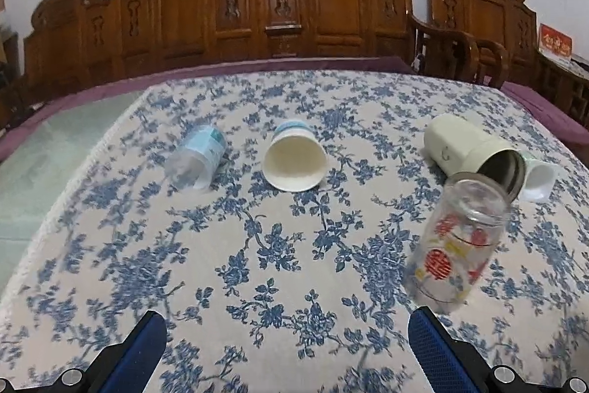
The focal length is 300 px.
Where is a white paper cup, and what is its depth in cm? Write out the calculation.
Position in the image: (295, 158)
Edges: (269, 145), (326, 171)
Span in pixels = √((326 - 269)² + (171 - 145)²) = 63 px
Real span ≈ 6.9 cm
Distance = focal length · real span / span in pixels = 300 · 6.9 / 63 = 32.9 cm
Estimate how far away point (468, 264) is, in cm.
18.8
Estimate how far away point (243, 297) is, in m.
0.250
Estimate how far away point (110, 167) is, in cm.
41.0
